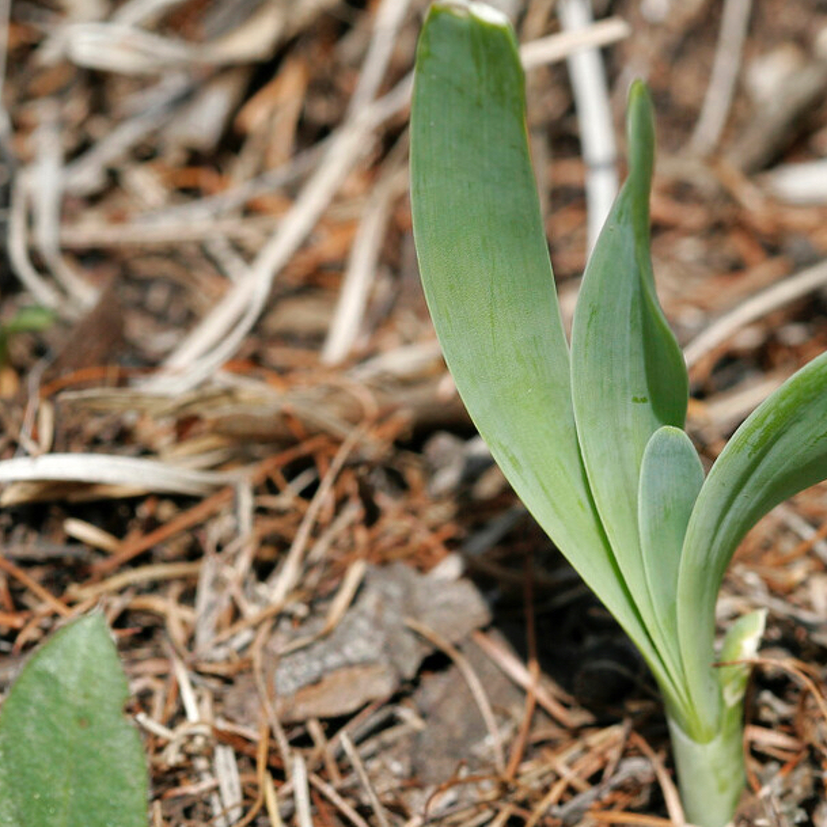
How far away does the green leaf at (499, 281) sit from the point where this was shot? Roughly is fine. Use a full sentence.

The scene depth at the green leaf at (499, 281) is 7 inches.

What is the true length of the green leaf at (499, 281), not its size in pixels? Roughly is fine. Use a full sentence.

Measured along its longest side, the green leaf at (499, 281) is about 3 inches.

teleop here, will the green leaf at (499, 281) fit between the pads at 1.2 inches open? Return a boolean.

true

